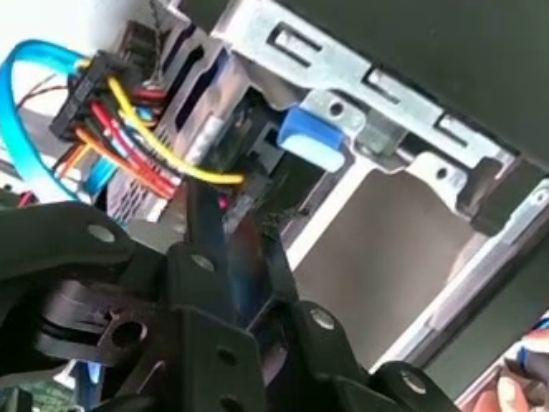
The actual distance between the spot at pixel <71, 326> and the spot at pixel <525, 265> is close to 12.6 centimetres.
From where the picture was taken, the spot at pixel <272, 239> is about 15.2 centimetres away.
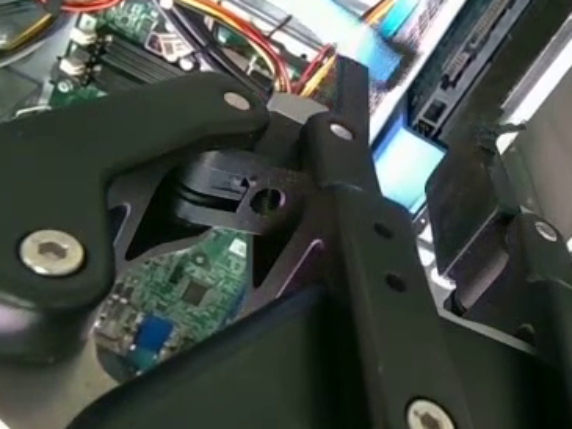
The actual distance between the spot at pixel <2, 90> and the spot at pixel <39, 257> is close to 34.3 centimetres.
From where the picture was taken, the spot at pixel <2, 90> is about 37.3 centimetres away.
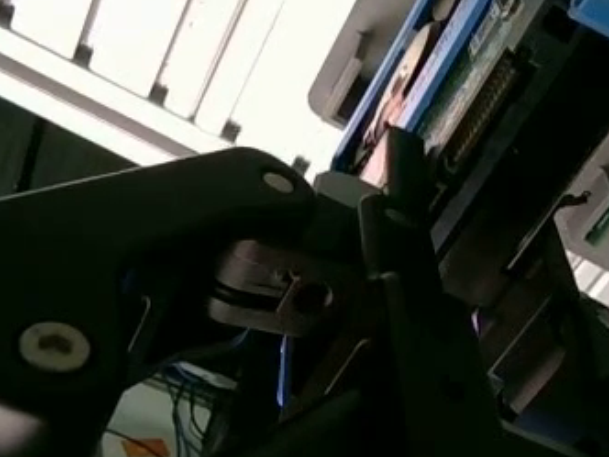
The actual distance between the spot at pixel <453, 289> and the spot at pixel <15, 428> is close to 8.8 centimetres.
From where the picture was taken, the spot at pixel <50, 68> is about 38.4 centimetres away.
